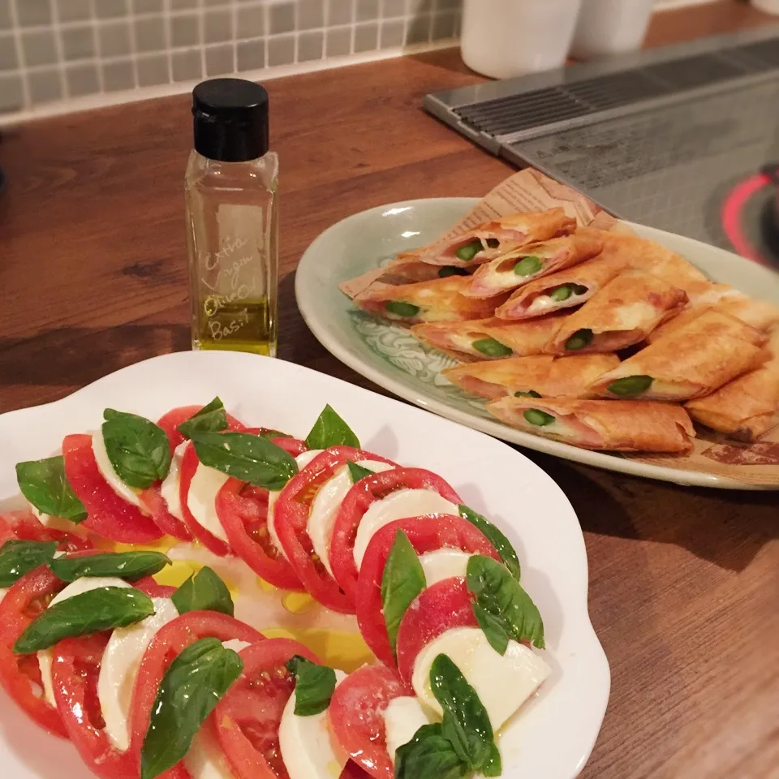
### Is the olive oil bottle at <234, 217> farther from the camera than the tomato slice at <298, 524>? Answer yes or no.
yes

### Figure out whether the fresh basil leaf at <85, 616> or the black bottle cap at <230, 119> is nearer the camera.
the fresh basil leaf

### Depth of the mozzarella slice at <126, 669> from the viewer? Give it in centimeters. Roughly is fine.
51 cm

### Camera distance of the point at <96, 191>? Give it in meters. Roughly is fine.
0.88 m

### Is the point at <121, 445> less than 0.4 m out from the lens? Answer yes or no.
no

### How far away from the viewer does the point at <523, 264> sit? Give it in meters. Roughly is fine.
0.79 m

